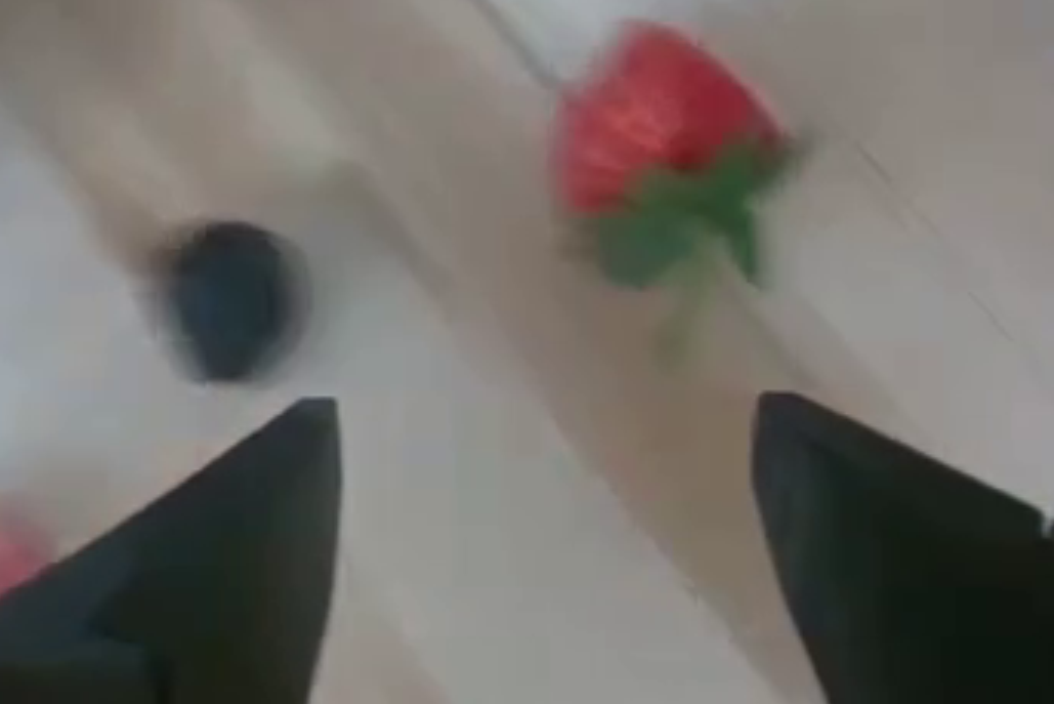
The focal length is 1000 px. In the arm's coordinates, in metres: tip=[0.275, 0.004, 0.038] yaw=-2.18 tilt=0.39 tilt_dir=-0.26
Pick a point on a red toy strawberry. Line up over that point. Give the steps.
Red toy strawberry: at (674, 149)
Where the gripper would land: (567, 376)
Offset right in the picture ≈ 0.016 m
Offset up in the picture ≈ 0.036 m
Picture right, in the arm's axes = (cos(yaw), sin(yaw)) = (cos(-2.18), sin(-2.18)) = (-0.572, -0.820)
Picture up, in the arm's axes = (-sin(yaw), cos(yaw)) = (0.820, -0.572)
Move = offset right * picture right + offset up * picture up = 0.016 * (-0.572, -0.820) + 0.036 * (0.820, -0.572) = (0.020, -0.034) m
New position = tip + move = (0.275, 0.004) + (0.020, -0.034) = (0.295, -0.030) m
Length of the move = sqrt(0.020^2 + (-0.034)^2) = 0.039 m
Lined up before moving (within 0.02 m)? 0.039 >= 0.02, so no
